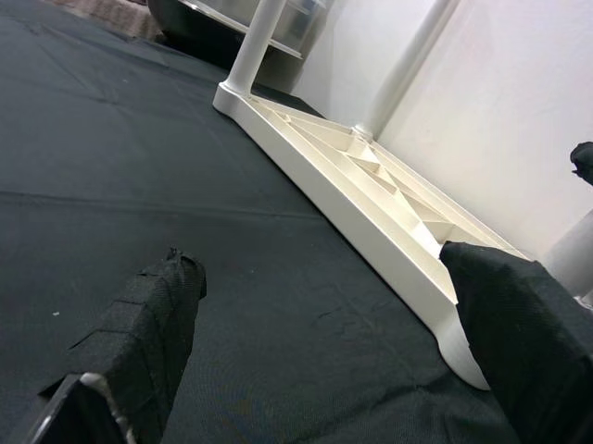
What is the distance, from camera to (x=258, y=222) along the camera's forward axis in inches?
14.77

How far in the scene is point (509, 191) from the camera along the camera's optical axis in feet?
2.24

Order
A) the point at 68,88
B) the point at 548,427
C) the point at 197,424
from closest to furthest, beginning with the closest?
the point at 548,427
the point at 197,424
the point at 68,88

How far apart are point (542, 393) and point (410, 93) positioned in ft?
2.79

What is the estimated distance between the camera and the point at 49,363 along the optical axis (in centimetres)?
17.4

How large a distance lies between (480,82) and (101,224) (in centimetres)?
73.0

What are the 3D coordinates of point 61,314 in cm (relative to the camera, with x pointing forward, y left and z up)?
(19.5, 12.6, -4.8)

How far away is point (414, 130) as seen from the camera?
2.686 feet

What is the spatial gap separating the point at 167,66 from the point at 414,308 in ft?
1.88

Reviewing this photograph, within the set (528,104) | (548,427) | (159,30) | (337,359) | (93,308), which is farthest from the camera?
(159,30)

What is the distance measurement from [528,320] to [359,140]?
77.2 cm

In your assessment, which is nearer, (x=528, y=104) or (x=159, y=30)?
(x=528, y=104)

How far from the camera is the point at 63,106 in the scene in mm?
368

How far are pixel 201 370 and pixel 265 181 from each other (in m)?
0.29

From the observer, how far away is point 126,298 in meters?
0.07

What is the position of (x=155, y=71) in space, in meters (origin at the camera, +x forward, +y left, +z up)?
(0.602, 0.236, 0.244)

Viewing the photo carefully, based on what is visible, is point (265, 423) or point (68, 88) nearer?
point (265, 423)

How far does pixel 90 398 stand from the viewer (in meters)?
0.06

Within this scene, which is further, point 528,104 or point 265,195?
point 528,104

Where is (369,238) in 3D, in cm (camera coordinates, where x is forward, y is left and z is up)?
(41.5, -7.4, -1.6)

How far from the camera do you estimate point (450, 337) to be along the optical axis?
0.33 m

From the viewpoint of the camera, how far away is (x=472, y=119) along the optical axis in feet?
2.42

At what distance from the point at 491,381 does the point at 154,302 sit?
7.3 centimetres
